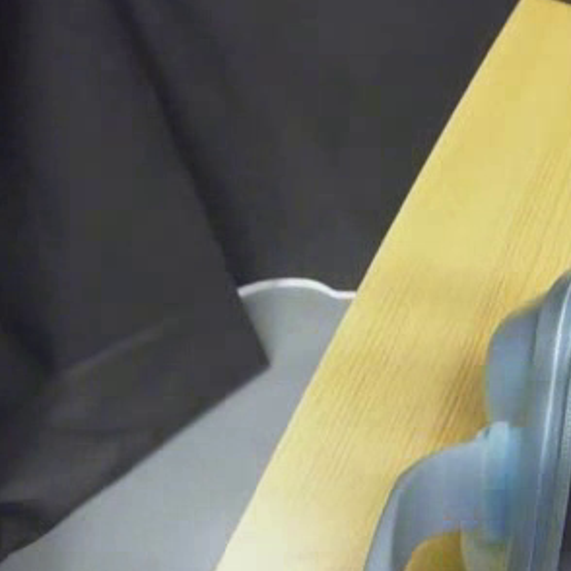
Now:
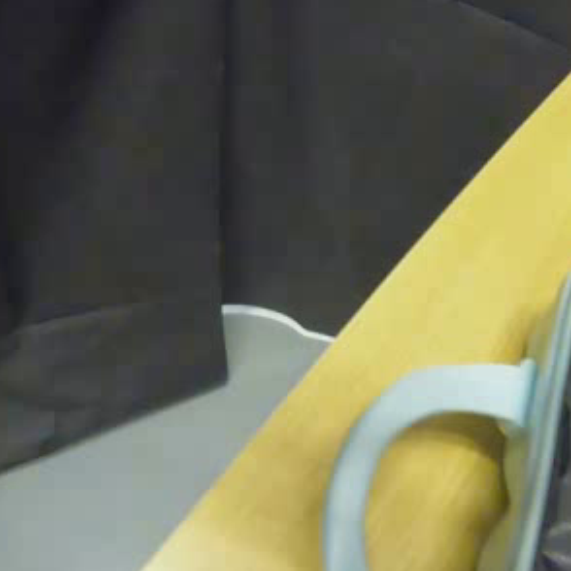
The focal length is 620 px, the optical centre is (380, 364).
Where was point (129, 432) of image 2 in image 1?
[192, 434]
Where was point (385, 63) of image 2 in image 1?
[314, 43]
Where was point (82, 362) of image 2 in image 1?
[126, 388]
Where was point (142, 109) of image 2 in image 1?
[87, 160]
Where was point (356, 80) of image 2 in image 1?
[292, 66]
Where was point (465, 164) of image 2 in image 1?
[434, 121]
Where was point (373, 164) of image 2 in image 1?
[342, 139]
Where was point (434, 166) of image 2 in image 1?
[403, 129]
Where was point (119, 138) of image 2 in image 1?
[76, 194]
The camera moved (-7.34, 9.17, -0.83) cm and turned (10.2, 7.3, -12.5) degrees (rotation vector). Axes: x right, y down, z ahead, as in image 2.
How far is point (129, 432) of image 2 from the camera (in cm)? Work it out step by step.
Same point in image 1: (192, 434)
Lens distortion: too large to triangulate
Estimated depth ≈ 88.1 cm
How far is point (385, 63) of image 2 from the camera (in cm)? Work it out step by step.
Same point in image 1: (314, 43)
Lens distortion: too large to triangulate
Estimated depth ≈ 59.4 cm
